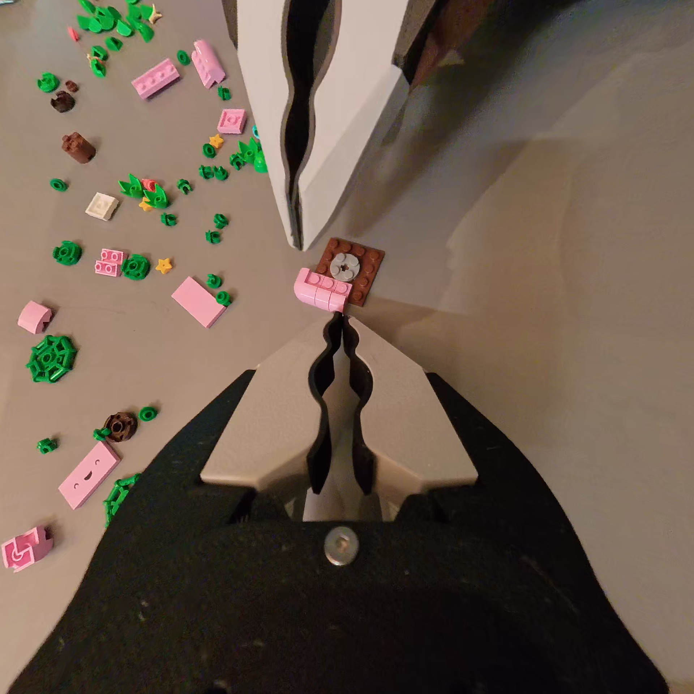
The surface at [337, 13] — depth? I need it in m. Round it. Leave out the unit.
0.08

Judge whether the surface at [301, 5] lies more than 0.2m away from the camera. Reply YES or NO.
NO

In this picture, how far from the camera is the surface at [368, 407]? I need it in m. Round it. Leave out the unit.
0.08

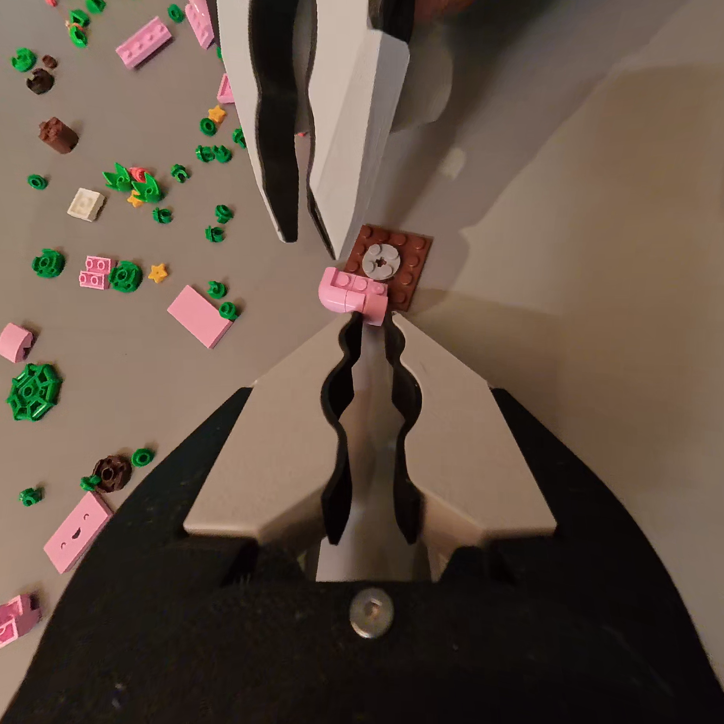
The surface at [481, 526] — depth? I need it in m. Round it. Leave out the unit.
0.06

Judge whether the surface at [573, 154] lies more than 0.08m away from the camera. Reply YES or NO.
YES

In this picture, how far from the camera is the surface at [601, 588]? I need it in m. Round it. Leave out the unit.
0.06

